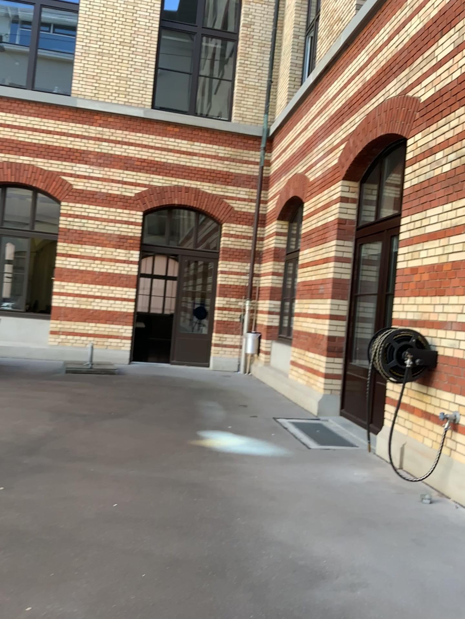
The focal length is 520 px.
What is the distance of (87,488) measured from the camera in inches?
143

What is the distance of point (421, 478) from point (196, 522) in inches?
80.5

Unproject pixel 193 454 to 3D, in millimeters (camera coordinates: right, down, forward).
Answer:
(-354, 1308, 4613)

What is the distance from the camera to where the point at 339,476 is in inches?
167

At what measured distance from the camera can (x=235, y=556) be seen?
2805mm

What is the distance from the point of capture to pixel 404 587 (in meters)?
2.59

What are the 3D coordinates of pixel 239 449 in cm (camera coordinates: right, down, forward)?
(6, 134, 487)

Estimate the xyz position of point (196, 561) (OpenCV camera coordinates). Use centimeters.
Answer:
(-20, 133, 273)

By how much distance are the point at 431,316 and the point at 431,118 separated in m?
1.82

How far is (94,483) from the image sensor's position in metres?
3.74

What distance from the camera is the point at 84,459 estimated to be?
4.25m

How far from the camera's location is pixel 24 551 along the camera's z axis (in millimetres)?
2721

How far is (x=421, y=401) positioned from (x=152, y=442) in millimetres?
2463

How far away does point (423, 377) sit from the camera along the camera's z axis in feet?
14.9

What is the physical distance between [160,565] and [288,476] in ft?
5.70

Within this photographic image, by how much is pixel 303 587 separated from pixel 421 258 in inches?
121

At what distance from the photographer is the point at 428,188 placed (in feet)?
15.2
